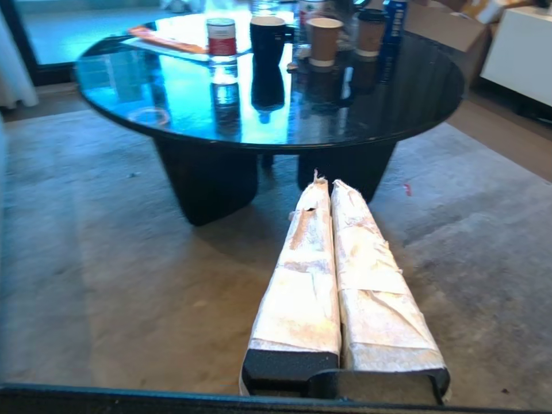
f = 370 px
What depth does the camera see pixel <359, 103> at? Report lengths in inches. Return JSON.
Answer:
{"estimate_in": 29.9}
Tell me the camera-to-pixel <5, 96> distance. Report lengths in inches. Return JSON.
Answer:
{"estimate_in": 61.3}
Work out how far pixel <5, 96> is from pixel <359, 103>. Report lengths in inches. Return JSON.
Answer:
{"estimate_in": 59.7}
